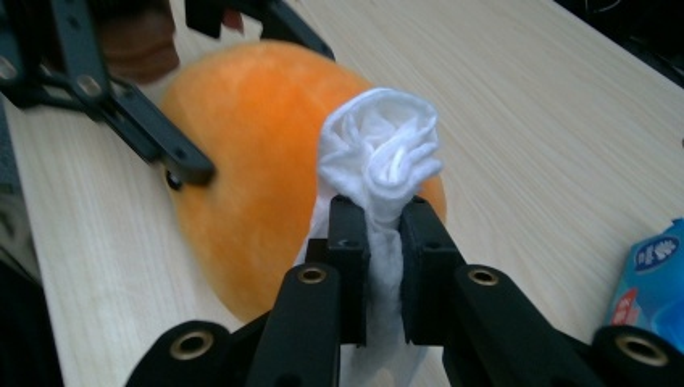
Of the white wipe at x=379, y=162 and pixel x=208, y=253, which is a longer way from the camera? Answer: Pixel x=208, y=253.
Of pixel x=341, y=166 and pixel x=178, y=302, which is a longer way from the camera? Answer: Pixel x=178, y=302.
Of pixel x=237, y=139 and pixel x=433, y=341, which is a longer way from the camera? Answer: Pixel x=237, y=139.
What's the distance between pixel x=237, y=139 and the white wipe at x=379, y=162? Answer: Best guess: 59 mm.
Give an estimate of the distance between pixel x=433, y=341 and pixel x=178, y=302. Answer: About 158 mm.
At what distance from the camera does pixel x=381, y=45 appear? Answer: I'd estimate 347 mm.
